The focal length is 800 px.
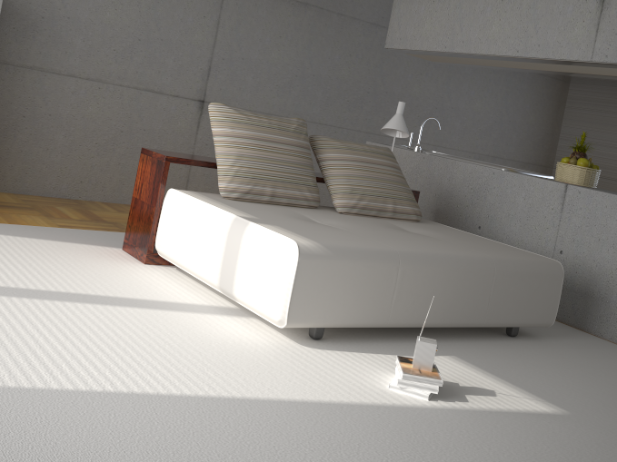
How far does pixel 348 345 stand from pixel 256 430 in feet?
4.53

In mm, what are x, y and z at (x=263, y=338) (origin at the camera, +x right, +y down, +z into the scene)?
(-225, 533, 4163)

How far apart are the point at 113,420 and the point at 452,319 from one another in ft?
7.83

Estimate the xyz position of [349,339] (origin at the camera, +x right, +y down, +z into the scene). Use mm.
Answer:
(224, 582, 4425)

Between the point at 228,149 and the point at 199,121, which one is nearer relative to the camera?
the point at 228,149

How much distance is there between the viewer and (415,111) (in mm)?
9449

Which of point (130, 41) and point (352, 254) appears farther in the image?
point (130, 41)

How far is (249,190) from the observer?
523 centimetres

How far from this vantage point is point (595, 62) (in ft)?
19.2

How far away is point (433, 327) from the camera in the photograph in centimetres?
470

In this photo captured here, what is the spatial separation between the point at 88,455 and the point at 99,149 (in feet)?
17.1

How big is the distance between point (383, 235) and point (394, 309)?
597 mm

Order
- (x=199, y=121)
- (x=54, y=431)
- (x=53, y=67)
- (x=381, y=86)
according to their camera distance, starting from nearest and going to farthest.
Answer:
1. (x=54, y=431)
2. (x=53, y=67)
3. (x=199, y=121)
4. (x=381, y=86)

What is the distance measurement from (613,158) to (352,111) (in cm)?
378

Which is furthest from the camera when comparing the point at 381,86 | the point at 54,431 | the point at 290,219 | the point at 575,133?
the point at 575,133

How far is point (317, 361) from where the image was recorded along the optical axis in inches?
155

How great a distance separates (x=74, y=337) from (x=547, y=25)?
442 cm

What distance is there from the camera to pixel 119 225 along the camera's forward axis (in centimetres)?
655

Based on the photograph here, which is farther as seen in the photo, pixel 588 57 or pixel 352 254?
pixel 588 57

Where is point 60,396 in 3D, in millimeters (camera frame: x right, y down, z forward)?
(-873, 576, 2995)

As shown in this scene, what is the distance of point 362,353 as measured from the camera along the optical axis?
13.8 ft

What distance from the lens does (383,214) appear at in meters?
5.80

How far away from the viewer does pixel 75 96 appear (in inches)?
284
